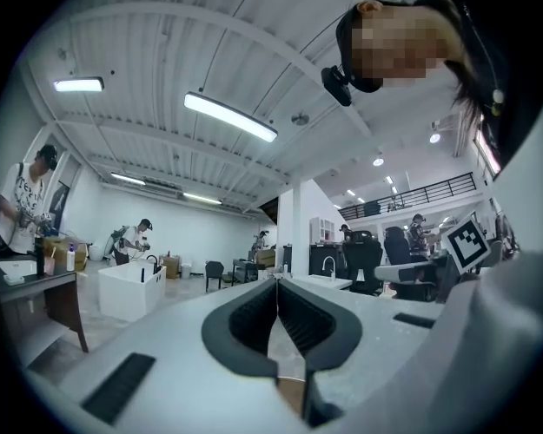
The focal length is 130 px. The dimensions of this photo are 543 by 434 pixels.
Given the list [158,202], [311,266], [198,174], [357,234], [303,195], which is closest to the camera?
[357,234]

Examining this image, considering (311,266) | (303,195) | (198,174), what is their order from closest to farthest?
(311,266) < (303,195) < (198,174)

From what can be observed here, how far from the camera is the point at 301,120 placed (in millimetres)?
1168

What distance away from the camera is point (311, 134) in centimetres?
173.0

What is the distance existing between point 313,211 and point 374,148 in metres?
2.47

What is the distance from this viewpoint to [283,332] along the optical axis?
140.7cm

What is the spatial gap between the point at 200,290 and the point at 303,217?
2.94m

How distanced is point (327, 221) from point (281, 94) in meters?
3.52

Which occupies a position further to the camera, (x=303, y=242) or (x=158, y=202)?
(x=158, y=202)

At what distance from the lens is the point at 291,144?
1985mm

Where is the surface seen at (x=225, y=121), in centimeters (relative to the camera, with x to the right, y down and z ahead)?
(-52.9, -109.3, 124.3)

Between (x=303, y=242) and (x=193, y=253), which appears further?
(x=193, y=253)

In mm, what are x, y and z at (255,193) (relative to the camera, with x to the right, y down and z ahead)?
(-475, -726, 3897)

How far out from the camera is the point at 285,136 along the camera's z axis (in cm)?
183.7

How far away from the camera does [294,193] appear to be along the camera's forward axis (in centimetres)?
252.9

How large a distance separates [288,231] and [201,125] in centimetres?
277.0

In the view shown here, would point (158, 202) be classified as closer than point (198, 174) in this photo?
No

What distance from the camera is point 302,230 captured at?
7.424 feet

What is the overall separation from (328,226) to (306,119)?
3320 mm

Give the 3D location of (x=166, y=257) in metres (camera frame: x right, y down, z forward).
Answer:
(-3.111, 1.204, 3.185)

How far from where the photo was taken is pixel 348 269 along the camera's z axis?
1.56m

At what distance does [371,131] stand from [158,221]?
228.03 inches

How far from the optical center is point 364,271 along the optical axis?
1362mm
